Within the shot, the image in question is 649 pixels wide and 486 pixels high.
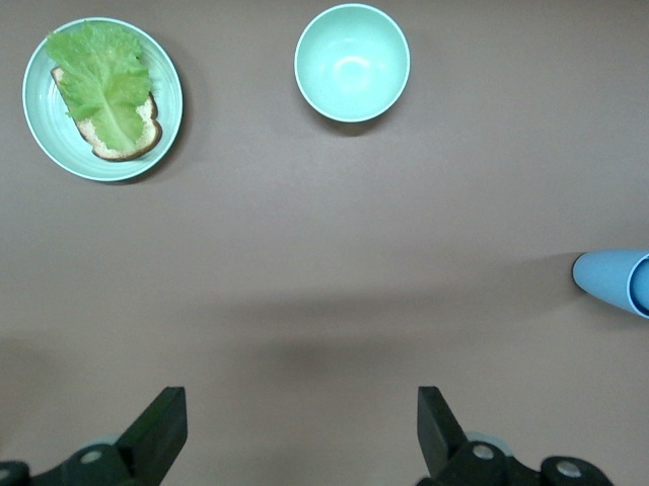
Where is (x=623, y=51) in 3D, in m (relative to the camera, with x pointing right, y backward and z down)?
(0.381, -0.504, -0.254)

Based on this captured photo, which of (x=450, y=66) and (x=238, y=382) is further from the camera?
(x=238, y=382)

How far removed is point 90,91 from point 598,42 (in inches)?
25.40

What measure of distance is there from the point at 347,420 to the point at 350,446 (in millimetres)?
38

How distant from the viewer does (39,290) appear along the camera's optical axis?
536 millimetres

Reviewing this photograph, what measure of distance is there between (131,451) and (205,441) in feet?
1.666

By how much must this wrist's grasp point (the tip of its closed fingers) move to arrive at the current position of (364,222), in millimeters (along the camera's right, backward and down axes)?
(59, -361, -96)

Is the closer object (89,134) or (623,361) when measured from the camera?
(89,134)

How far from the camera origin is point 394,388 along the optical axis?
547 mm

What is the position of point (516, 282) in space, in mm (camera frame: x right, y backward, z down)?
(257, -533, 49)

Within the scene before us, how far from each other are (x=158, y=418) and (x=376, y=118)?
1.515 ft

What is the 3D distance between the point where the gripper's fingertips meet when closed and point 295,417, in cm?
42.8

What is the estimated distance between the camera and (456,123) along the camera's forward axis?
1.682ft

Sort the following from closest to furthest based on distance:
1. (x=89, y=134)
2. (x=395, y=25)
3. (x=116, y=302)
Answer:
(x=395, y=25)
(x=89, y=134)
(x=116, y=302)

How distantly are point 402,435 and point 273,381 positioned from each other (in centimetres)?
19.8

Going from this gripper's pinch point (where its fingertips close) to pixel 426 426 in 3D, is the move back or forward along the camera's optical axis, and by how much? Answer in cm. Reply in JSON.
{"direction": "back", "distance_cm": 3.0}

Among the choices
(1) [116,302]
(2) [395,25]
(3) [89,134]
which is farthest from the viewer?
(1) [116,302]

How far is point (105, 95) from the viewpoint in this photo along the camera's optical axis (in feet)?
1.566

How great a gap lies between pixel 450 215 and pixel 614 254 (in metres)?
0.194

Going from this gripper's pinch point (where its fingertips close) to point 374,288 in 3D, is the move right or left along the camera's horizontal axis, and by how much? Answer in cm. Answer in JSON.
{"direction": "right", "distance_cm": 7.4}

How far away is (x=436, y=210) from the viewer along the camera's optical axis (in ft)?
1.718

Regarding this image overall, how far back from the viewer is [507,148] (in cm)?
51.6

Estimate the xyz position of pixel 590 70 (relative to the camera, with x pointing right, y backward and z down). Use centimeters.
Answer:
(34.2, -50.6, -23.0)

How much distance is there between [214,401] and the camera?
1.805ft

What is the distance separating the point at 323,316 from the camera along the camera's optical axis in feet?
1.765

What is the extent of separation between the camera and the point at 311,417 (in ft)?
1.810

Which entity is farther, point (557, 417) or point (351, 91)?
point (557, 417)
